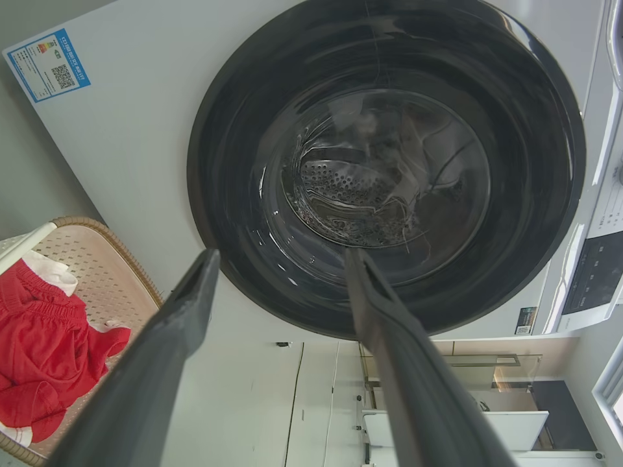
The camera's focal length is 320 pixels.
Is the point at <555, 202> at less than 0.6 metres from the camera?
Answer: yes
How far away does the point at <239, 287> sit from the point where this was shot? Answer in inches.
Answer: 20.3 inches
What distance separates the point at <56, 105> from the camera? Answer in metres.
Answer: 0.406 metres
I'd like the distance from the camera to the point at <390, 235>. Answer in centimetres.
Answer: 50.6 centimetres
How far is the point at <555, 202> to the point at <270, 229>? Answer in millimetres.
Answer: 358 millimetres
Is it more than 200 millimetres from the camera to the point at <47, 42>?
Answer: yes
